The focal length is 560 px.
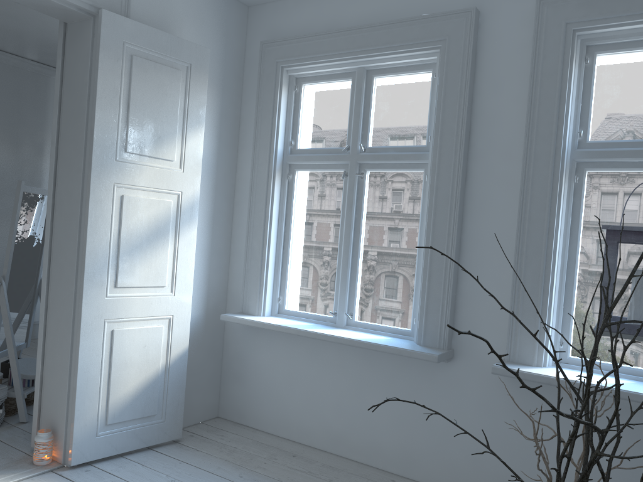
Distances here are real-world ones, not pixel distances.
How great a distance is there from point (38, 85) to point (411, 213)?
14.6 feet

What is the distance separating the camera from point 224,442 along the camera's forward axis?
3.38 meters

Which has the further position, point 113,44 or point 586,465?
point 113,44

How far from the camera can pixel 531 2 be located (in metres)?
2.78

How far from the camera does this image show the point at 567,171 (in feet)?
8.78

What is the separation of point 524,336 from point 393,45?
172 cm

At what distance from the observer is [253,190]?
11.9ft

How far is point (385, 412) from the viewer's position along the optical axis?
3162mm

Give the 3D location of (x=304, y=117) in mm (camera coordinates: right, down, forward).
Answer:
(-108, -865, 3605)

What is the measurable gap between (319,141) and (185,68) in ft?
2.99

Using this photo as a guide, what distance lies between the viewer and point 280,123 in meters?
3.58

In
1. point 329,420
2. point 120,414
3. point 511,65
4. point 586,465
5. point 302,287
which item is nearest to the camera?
point 586,465

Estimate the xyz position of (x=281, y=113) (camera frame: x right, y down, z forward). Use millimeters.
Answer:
(-256, -882, 3573)

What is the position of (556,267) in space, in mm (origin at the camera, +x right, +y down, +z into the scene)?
(1123, 79, 2667)

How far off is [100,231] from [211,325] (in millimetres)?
1117

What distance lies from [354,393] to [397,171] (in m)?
1.33

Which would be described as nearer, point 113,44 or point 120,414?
point 113,44

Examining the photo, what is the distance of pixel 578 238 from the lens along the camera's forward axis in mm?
2691

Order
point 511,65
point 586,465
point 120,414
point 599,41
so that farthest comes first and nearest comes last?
point 120,414
point 511,65
point 599,41
point 586,465

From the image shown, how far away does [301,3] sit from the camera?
3.54 meters

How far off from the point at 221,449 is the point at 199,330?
771 mm

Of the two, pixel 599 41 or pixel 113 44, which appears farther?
pixel 113 44

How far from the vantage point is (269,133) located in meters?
3.58
